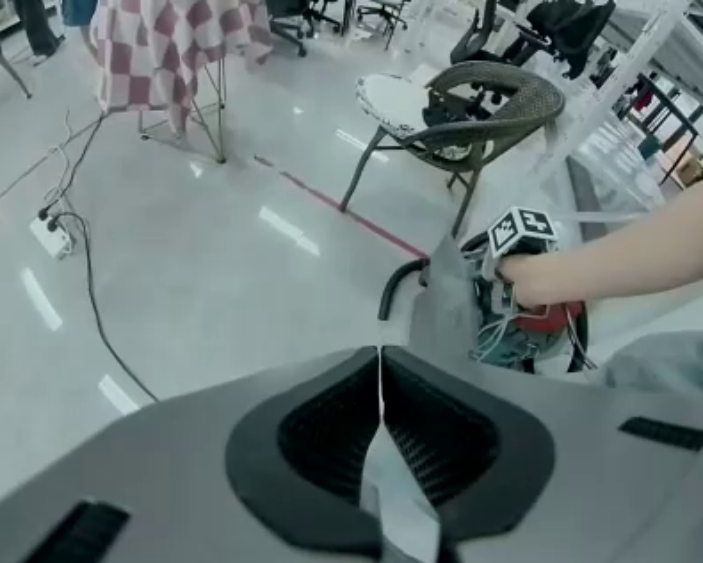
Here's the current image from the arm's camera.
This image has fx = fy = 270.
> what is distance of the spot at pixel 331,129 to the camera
approximately 1179 mm
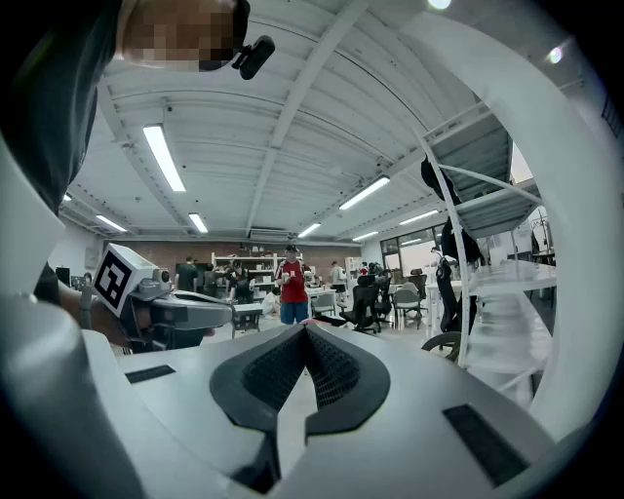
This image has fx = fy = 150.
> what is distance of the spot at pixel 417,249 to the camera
approximately 4429 mm
